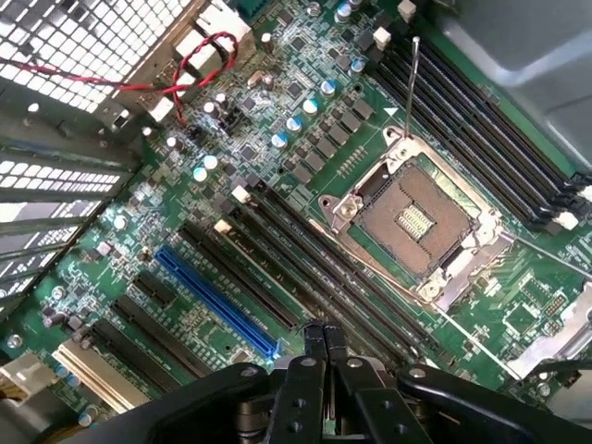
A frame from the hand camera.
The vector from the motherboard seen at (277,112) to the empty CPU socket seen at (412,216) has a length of 10 cm.
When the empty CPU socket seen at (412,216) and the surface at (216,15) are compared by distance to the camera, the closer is the surface at (216,15).
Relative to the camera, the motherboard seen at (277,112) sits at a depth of 21 cm.
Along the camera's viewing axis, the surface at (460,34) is 21 cm out.
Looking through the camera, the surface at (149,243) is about 22 cm away.
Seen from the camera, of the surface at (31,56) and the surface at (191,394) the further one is the surface at (31,56).
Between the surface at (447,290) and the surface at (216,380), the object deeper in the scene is the surface at (447,290).
